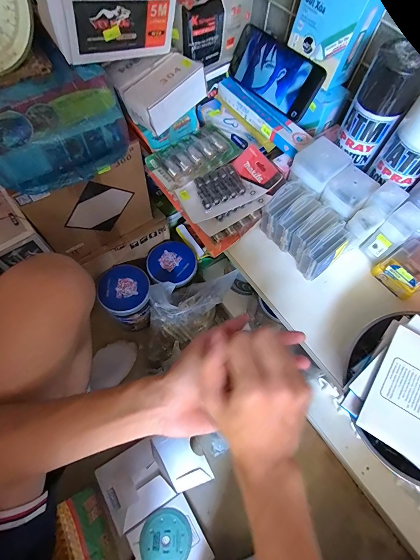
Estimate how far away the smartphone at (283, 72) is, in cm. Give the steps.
Edge pixels: (234, 49), (314, 98)
Physical span parallel to the image plane ≈ 14.7 cm
Span in the image = √((314 - 234)² + (98 - 49)²) = 94 px
Focal length ≈ 290 px
Depth = focal length × physical span / span in the image = 290 × 14.7 / 94 = 45.4 cm
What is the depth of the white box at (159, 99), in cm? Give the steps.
Edge pixels: (133, 122), (202, 64)
Physical span parallel to the image plane ≈ 13.5 cm
Span in the image = √((202 - 133)² + (122 - 64)²) = 90 px
Depth = focal length × physical span / span in the image = 290 × 13.5 / 90 = 43.5 cm
